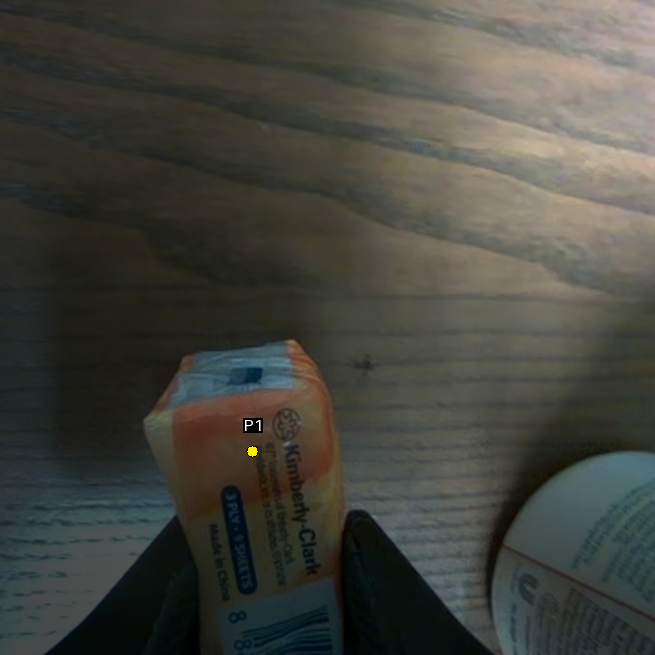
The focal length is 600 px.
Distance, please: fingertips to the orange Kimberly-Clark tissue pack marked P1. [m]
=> My estimate: 0.025 m.
